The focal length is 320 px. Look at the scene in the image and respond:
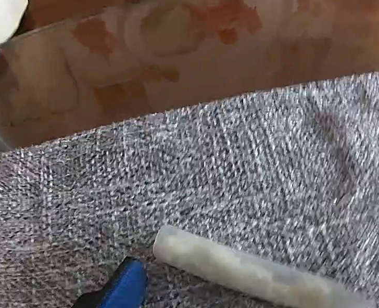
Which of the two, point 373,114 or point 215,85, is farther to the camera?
point 215,85

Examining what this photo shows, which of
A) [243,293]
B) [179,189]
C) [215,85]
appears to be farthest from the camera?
[215,85]

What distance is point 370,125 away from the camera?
140mm

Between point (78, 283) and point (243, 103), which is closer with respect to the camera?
point (78, 283)

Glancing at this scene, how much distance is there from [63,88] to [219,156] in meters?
0.113

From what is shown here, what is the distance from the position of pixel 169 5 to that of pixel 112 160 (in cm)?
13.5

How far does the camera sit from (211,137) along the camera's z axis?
0.145m

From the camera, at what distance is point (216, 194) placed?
0.433ft

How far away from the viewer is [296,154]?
13.6cm

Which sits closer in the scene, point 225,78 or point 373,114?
point 373,114

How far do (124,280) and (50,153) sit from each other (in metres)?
0.084

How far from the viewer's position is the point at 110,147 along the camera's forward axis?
0.149m

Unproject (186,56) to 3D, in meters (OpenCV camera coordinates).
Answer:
(-0.003, -0.058, 0.186)

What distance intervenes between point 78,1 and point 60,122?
1067 millimetres

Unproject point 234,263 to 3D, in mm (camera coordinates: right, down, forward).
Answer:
(16, 41, 115)

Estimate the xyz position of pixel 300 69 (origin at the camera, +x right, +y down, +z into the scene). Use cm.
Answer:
(6.1, -4.9, 17.0)

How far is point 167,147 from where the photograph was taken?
145mm

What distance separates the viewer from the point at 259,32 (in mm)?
191

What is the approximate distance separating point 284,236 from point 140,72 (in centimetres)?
12.2

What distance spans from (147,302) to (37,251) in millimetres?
56

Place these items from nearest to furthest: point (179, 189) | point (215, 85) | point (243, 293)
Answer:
point (243, 293) < point (179, 189) < point (215, 85)

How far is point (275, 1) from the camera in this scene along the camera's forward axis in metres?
0.210

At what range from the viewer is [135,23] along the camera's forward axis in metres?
0.211
